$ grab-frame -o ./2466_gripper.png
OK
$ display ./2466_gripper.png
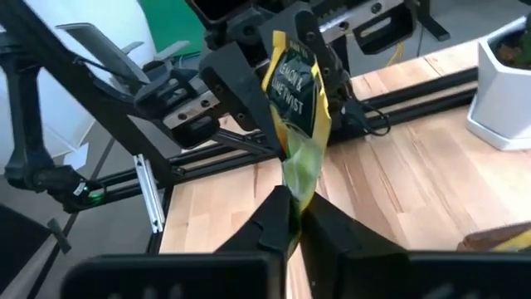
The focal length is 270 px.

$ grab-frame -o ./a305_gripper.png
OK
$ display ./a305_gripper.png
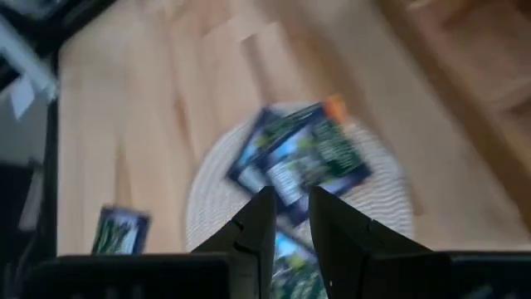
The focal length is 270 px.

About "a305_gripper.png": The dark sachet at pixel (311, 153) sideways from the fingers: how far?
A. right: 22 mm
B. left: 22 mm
A
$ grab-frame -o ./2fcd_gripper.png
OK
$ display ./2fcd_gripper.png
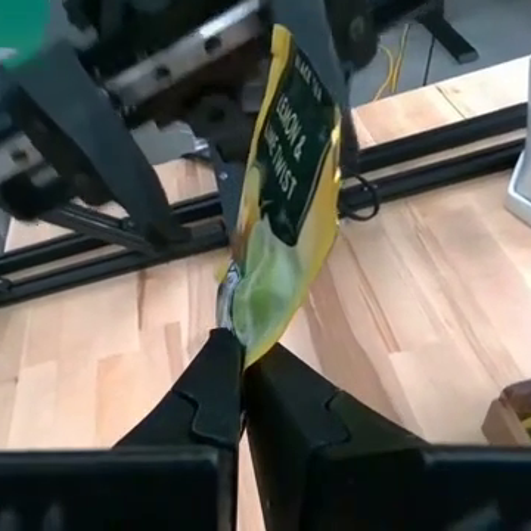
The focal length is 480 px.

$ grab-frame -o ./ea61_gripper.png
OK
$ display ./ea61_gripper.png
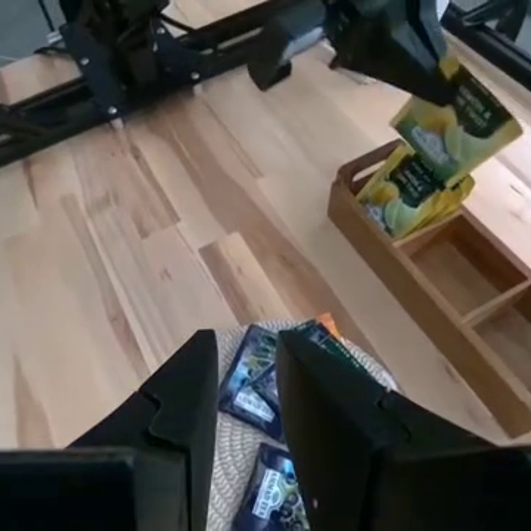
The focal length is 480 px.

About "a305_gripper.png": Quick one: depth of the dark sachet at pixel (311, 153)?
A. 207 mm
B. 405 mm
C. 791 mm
A
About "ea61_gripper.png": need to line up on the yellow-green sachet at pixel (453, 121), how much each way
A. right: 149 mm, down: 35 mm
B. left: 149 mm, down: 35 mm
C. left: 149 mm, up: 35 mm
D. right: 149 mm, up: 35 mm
D
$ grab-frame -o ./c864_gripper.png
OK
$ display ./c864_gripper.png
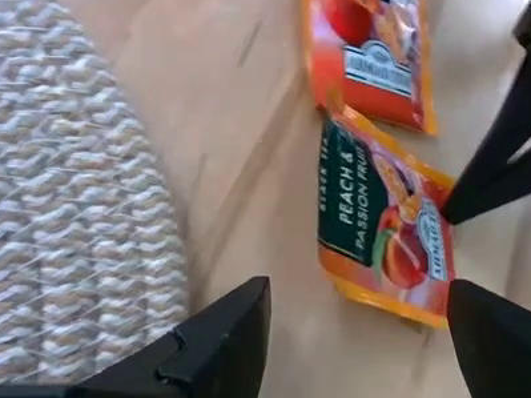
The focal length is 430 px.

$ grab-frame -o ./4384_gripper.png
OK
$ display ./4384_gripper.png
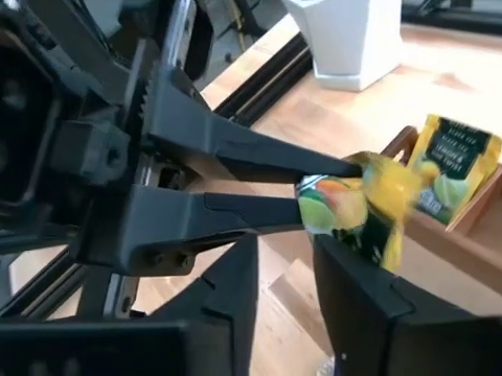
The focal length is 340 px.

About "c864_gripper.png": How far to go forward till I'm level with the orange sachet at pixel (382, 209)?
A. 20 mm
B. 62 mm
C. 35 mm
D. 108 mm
C
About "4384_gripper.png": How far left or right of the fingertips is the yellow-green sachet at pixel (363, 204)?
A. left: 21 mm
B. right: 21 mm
B
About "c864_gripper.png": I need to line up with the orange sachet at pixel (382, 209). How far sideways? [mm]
Right: 7 mm
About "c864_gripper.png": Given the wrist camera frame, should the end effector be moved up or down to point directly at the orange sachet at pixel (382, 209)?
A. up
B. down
A
